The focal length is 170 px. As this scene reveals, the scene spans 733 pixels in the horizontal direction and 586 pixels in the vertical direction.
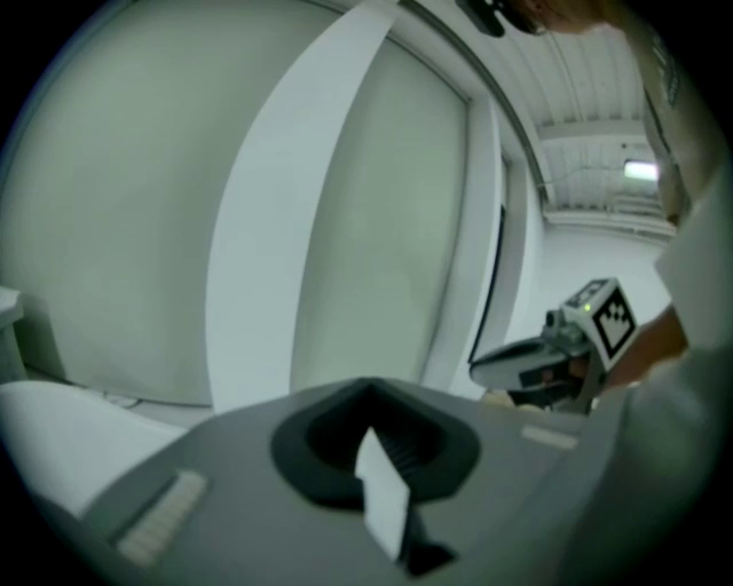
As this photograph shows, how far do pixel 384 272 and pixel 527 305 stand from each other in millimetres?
2006

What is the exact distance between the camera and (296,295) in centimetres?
37.7

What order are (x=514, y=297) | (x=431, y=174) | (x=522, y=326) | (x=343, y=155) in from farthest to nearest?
1. (x=522, y=326)
2. (x=514, y=297)
3. (x=431, y=174)
4. (x=343, y=155)

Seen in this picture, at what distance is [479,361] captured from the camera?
16.8 centimetres

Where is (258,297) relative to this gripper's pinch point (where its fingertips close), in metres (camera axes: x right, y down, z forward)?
(-0.243, -0.044, 0.223)

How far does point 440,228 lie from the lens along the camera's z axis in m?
0.80

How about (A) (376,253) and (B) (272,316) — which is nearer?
(B) (272,316)

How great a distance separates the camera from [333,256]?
0.56 meters

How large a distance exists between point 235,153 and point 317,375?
2.597 ft

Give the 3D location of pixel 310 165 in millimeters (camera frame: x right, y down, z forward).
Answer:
(-131, -291, 332)

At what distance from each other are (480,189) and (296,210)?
98.0cm

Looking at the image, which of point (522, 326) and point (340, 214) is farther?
point (522, 326)

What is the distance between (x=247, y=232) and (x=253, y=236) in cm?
1.4

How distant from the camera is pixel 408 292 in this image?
0.76 m

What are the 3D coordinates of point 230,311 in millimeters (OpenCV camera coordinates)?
(-289, 41, 306)

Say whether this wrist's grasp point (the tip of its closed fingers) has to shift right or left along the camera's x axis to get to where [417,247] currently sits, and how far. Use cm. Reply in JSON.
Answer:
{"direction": "right", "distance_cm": 21.1}

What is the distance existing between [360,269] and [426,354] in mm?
658

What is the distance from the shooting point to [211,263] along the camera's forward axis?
10.63 inches

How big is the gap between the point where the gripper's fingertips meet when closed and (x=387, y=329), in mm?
647

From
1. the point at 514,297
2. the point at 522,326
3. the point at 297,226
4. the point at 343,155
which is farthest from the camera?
the point at 522,326

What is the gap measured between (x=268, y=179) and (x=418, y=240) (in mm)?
620

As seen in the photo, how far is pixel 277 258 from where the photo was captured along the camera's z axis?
1.117 ft

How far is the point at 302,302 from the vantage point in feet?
1.77

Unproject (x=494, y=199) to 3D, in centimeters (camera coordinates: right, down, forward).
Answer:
(65.9, -48.7, 72.3)

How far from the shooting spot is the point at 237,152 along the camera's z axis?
1.107 ft

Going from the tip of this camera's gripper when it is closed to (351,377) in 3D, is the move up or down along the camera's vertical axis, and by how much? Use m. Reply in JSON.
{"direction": "down", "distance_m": 0.313}

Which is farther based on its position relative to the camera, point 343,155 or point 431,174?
point 431,174
